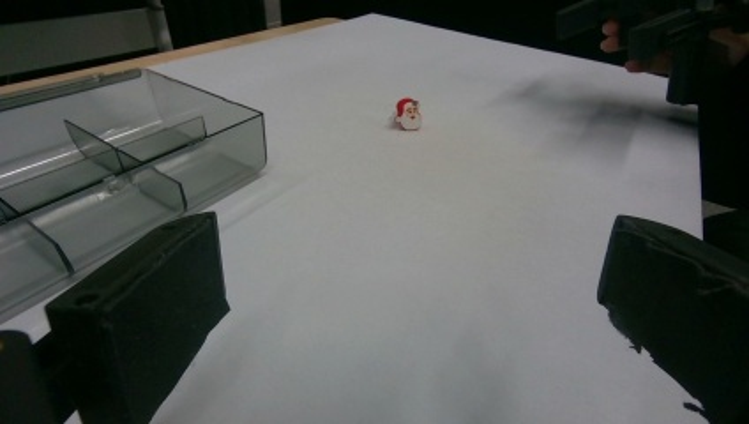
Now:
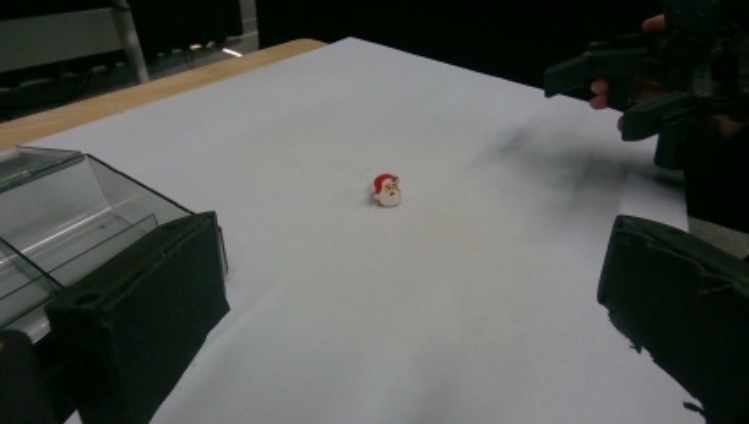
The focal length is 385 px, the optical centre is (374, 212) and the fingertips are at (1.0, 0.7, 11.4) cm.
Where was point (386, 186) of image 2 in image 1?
[407, 110]
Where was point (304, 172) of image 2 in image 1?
[332, 105]
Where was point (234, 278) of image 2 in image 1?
[270, 172]
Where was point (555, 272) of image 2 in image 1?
[567, 183]
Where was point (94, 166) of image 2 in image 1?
[151, 81]
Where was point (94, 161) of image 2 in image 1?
[152, 74]
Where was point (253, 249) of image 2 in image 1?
[287, 154]
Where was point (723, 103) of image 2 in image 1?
[724, 16]
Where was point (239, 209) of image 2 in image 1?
[274, 128]
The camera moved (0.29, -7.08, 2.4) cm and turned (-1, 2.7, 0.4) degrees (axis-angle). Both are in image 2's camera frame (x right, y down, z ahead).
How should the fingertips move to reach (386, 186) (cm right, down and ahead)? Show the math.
In image 1: (407, 110)
Lens distortion: small
Corrected for the turn = (407, 110) rotated by (1, -2.7, -0.4) degrees = (388, 103)
Parallax in y = 103 - 186 = -83 px
Pixels from centre = 103 - 212 = -109 px
Depth = (focal length * move down - pixels from centre * move ahead) / parallax = (385 * (-7.08) - (-109) * 2.4) / (-83) = (-2725.8 - (-261.6)) / (-83) = -2464.2 / (-83) = 29.7 cm
Right of the camera = (x - centre x) * depth / focal length = (386 - 374) * 29.7 / 385 = 0.9 cm
Down from the camera = (y - centre y) * depth / focal length = (186 - 212) * 29.7 / 385 = -2.0 cm
Offset = (right, down, depth) - fingertips = (0.9, -2.0, 29.7) - (1.0, 0.7, 11.4) = (-0.1, -2.7, 18.3) cm
Between the fingers? no
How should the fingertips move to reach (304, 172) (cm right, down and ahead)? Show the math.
In image 1: (332, 105)
Lens distortion: small
Corrected for the turn = (332, 105) rotated by (1, -2.7, -0.4) degrees = (312, 97)
Parallax in y = 97 - 172 = -75 px
Pixels from centre = 97 - 212 = -115 px
Depth = (focal length * move down - pixels from centre * move ahead) / parallax = (385 * (-7.08) - (-115) * 2.4) / (-75) = (-2725.8 - (-276)) / (-75) = -2449.8 / (-75) = 32.7 cm
Right of the camera = (x - centre x) * depth / focal length = (304 - 374) * 32.7 / 385 = -5.9 cm
Down from the camera = (y - centre y) * depth / focal length = (172 - 212) * 32.7 / 385 = -3.4 cm
Offset = (right, down, depth) - fingertips = (-5.9, -3.4, 32.7) - (1.0, 0.7, 11.4) = (-6.9, -4.1, 21.3) cm
Between the fingers? no
